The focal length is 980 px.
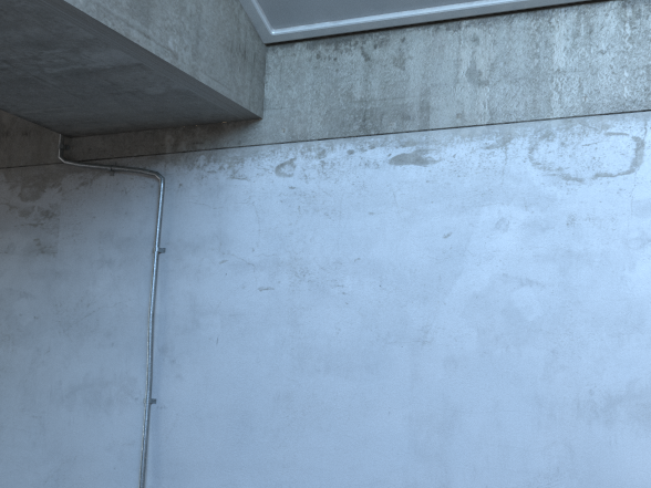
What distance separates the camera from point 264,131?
4.51m

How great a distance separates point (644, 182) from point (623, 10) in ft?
2.31

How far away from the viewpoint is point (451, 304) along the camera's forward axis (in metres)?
3.96

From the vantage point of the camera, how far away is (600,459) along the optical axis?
359cm

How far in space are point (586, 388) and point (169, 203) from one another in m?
2.12

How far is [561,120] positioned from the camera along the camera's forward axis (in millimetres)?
3900

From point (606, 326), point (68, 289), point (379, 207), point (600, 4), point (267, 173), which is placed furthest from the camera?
point (68, 289)

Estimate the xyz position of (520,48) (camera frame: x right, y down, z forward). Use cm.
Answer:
(80, -80, 403)

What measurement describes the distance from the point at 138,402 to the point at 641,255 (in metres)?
2.34

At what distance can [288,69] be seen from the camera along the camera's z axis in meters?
4.51

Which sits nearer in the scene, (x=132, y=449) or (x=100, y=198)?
(x=132, y=449)

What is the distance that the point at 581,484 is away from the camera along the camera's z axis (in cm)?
361

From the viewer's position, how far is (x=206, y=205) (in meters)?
4.57

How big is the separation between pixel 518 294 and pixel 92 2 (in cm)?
191

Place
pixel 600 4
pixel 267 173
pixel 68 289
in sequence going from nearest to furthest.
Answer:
1. pixel 600 4
2. pixel 267 173
3. pixel 68 289

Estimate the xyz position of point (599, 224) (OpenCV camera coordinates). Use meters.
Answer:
(1.06, -0.08, 3.76)

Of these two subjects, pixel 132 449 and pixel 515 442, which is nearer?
pixel 515 442

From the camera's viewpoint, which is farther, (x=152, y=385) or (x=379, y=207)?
(x=152, y=385)

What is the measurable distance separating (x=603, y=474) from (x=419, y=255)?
115 cm

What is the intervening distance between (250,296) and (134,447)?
0.90 m

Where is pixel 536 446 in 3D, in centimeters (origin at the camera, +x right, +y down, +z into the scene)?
(81, 78, 371)

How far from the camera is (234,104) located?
4.34 m

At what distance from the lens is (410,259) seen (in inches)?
161
